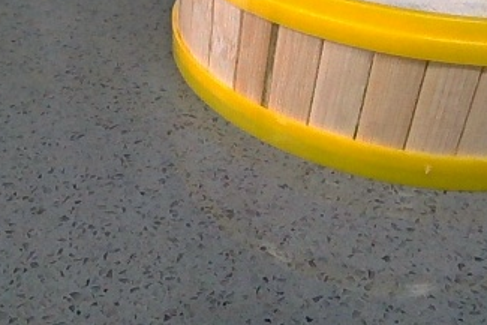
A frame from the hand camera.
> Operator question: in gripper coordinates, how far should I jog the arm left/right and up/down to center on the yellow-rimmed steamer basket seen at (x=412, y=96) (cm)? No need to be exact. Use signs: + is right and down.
(7, 3)
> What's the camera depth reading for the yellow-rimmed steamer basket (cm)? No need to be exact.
21
